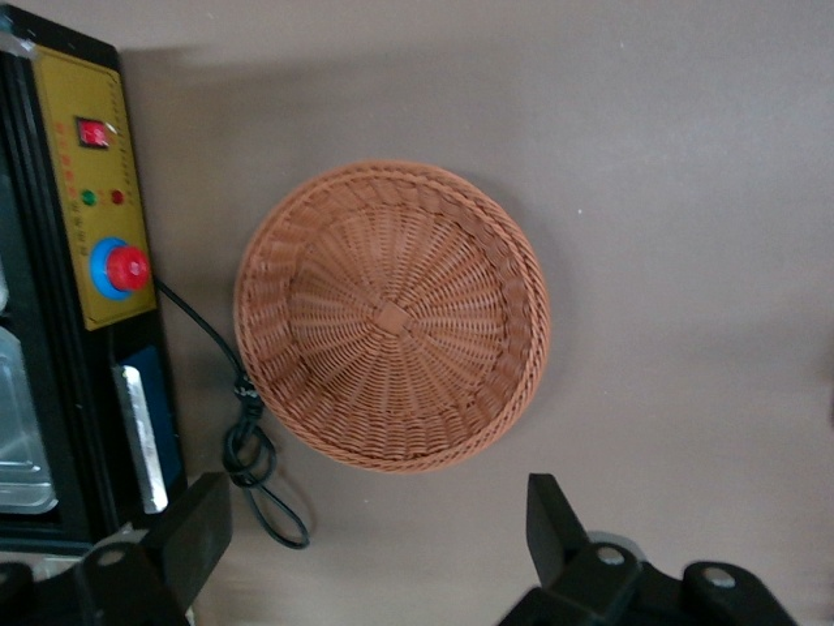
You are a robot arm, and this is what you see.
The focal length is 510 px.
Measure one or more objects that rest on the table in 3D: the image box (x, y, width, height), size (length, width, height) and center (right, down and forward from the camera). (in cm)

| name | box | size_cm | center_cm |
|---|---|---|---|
| round wicker basket | [235, 162, 315, 310] | [28.1, 28.0, 5.7] | [-2.4, 0.7, 48.5] |

